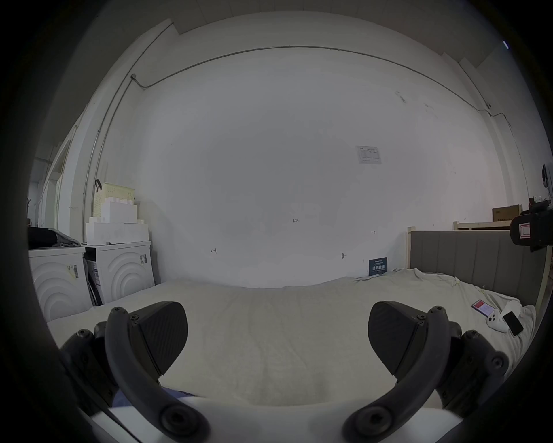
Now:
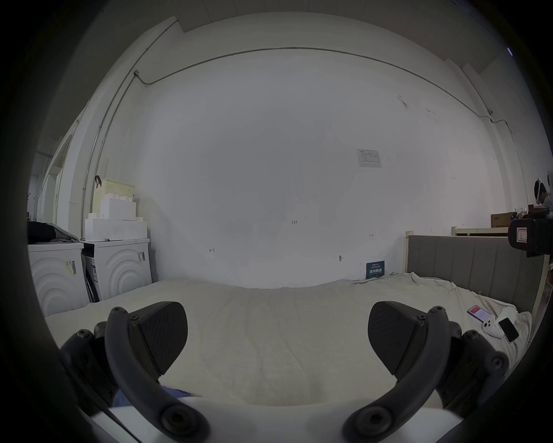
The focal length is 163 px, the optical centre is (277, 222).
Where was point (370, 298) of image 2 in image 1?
[373, 296]
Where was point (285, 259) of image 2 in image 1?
[288, 257]
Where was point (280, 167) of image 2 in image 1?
[279, 166]
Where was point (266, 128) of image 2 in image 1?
[264, 127]
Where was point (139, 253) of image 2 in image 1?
[141, 255]
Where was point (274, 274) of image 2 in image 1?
[277, 273]
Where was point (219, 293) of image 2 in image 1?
[222, 294]
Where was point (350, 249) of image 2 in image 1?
[352, 246]
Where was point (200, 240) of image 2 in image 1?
[202, 241]
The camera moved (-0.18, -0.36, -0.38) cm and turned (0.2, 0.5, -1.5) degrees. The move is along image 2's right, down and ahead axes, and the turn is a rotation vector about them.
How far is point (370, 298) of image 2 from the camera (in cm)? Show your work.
In image 1: (373, 296)
Lens distortion: too large to triangulate
Depth ~ 72.8 cm
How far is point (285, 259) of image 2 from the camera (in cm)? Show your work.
In image 1: (288, 257)
Lens distortion: small
With the camera's turn undone = (288, 257) rotated by (-0.2, -0.5, 1.5) degrees = (286, 258)
Disparity in x = 286 - 285 = 1 px, too small to triangulate
Depth ~ 115.8 cm
